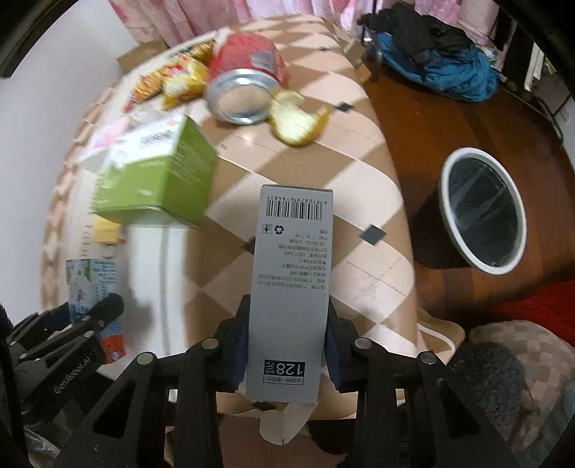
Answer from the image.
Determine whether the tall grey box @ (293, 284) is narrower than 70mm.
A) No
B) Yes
B
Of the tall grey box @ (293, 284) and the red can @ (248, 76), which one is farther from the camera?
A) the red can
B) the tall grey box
A
